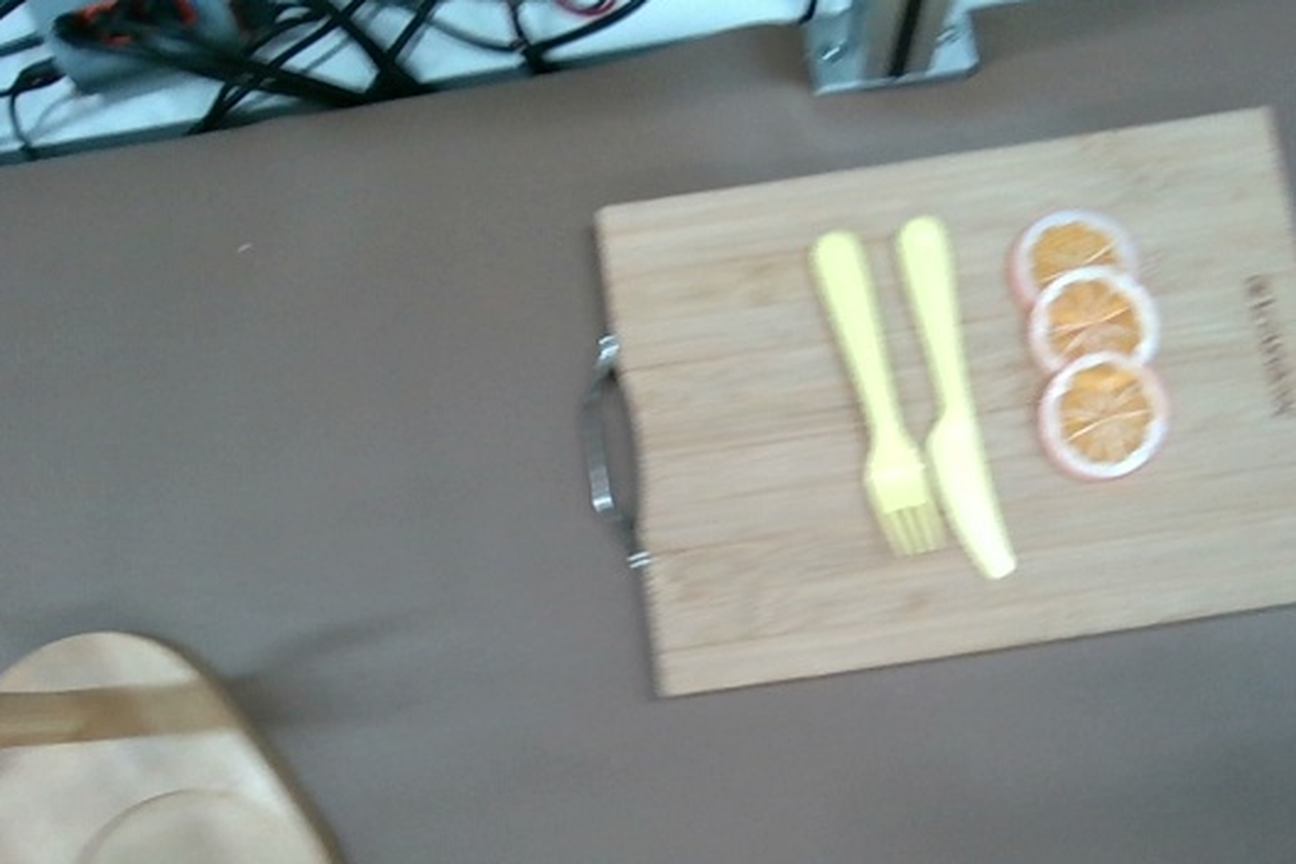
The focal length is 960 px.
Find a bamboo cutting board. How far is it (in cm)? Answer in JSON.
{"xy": [1203, 548], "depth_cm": 43.2}
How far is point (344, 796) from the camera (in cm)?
44.9
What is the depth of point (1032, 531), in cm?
43.4
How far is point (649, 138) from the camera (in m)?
0.48
